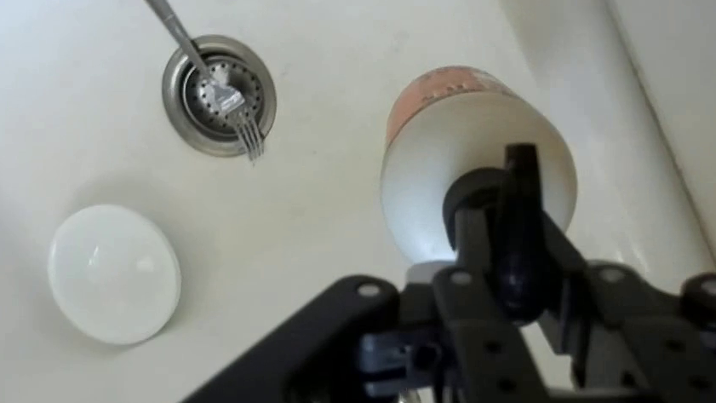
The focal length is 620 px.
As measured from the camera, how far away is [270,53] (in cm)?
56.5

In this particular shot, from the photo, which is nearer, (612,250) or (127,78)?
(612,250)

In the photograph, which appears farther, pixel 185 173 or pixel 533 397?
pixel 185 173

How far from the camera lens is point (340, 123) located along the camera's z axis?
1.846 feet

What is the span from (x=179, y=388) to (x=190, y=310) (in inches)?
2.84

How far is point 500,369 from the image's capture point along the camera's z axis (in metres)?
0.092

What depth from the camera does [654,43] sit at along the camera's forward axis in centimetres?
31.2

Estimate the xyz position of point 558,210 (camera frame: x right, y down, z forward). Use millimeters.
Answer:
(63, 3, 191)

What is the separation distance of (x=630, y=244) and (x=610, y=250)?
1.1 cm

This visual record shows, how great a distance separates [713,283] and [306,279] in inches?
19.61

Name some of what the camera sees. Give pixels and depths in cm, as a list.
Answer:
- small white dish [113, 273]: 61.9 cm
- fork [186, 43]: 58.3 cm
- drain [200, 109]: 60.1 cm

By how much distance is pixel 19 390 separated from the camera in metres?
0.593

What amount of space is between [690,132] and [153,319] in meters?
0.492

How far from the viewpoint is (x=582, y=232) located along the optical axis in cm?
34.7

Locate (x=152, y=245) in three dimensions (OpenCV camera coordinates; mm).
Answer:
(-193, 41, 602)

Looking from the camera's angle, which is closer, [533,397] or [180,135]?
[533,397]

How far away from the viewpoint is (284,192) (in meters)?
0.594

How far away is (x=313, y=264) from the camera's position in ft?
1.957
